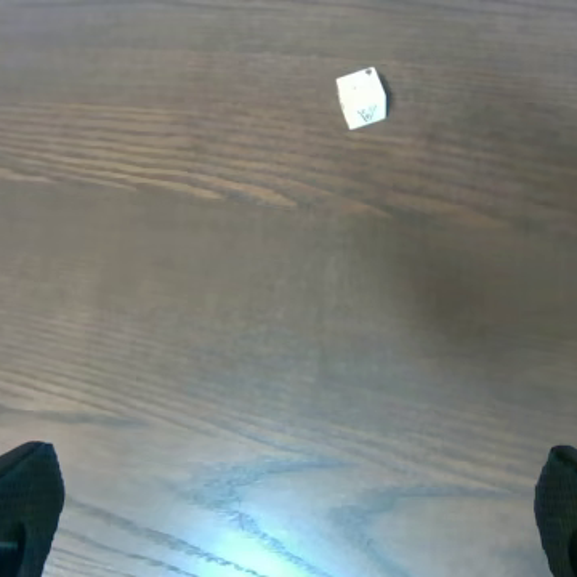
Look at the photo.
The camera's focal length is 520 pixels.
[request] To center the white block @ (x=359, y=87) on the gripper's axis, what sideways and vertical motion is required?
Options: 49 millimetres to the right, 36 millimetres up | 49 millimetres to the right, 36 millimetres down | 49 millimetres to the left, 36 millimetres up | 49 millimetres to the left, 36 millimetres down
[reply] 49 millimetres to the right, 36 millimetres up
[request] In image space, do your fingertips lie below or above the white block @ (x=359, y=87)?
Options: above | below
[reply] below
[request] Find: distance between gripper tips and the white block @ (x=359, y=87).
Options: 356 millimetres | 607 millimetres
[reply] 356 millimetres
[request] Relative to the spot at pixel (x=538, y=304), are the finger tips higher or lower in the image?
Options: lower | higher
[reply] lower
